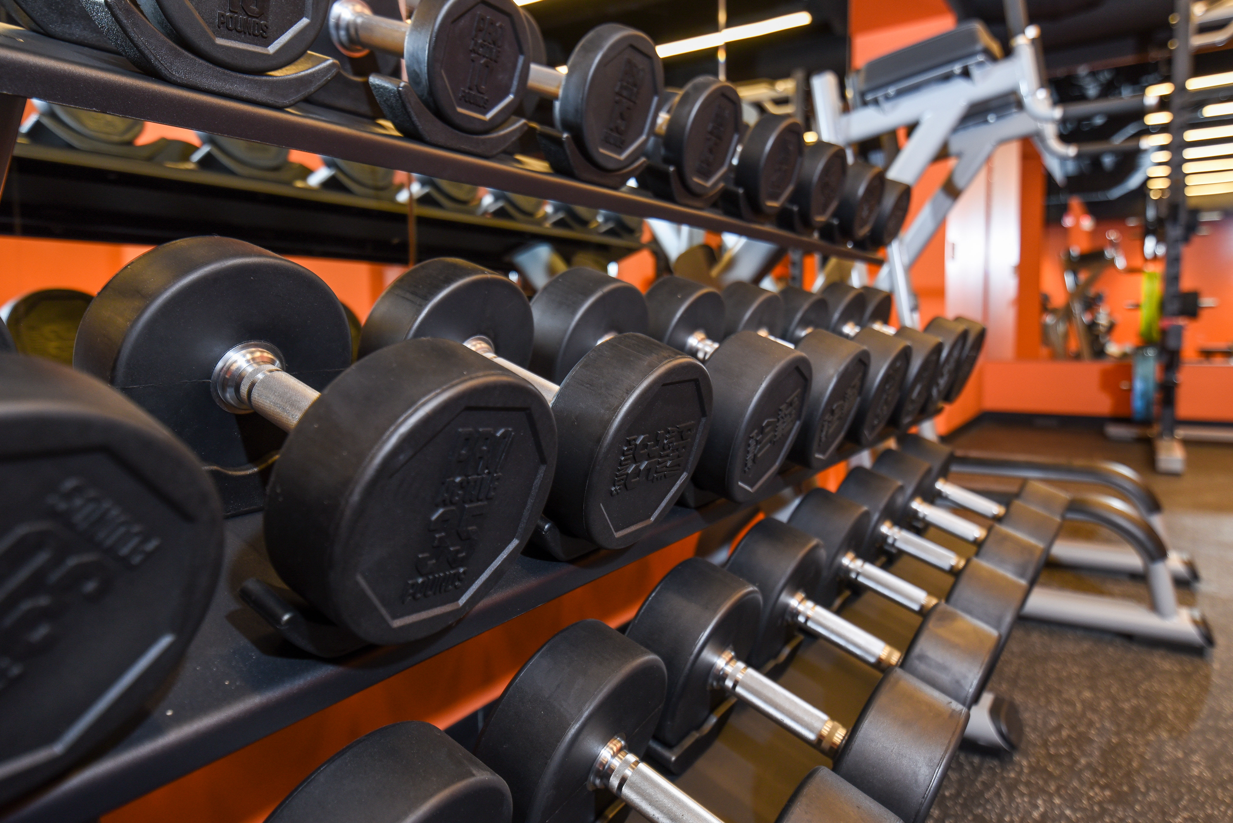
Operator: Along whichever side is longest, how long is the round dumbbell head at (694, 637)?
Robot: about 15.7 cm
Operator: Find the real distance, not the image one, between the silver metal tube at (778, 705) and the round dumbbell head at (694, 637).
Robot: about 9.1 cm
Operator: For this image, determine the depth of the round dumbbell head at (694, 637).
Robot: about 63.1 cm
